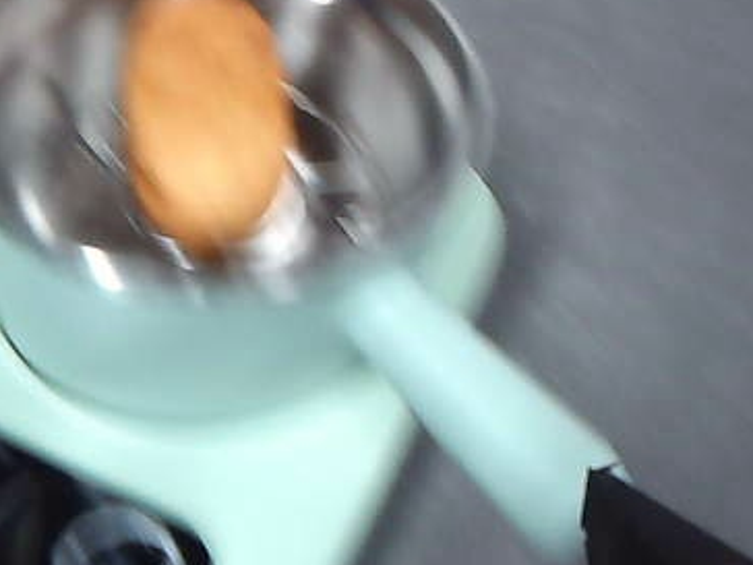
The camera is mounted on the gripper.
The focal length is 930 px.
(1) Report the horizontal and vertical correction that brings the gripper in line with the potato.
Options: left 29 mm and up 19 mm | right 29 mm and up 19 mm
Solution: left 29 mm and up 19 mm
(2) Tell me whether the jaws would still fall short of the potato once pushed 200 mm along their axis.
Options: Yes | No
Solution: No
